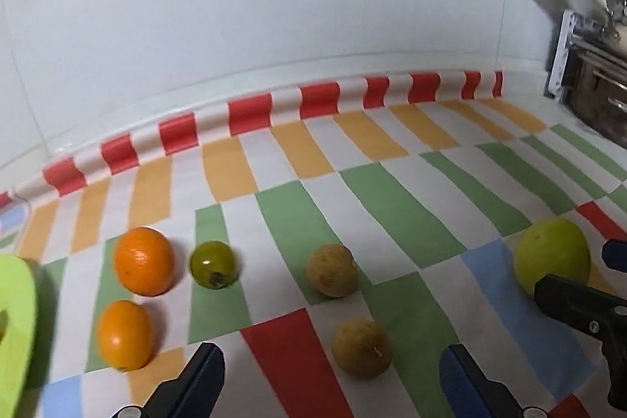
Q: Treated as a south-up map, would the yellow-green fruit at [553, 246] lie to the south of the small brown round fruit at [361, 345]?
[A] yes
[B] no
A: [A]
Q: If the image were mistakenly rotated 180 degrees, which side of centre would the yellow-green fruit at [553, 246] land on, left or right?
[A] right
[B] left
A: [B]
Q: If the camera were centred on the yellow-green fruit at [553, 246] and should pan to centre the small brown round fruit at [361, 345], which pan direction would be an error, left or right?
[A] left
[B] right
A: [B]
